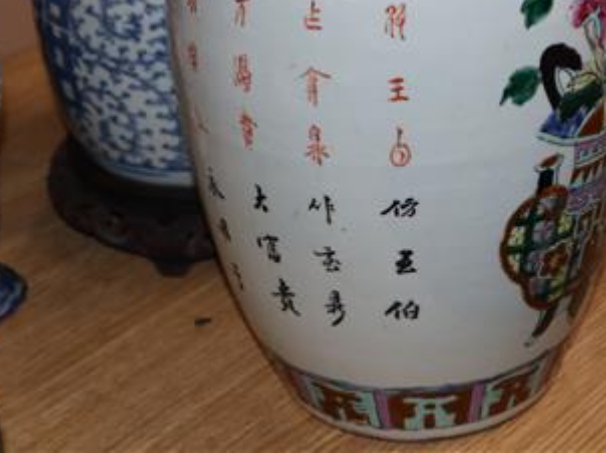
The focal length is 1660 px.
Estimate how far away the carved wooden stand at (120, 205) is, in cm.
94.6
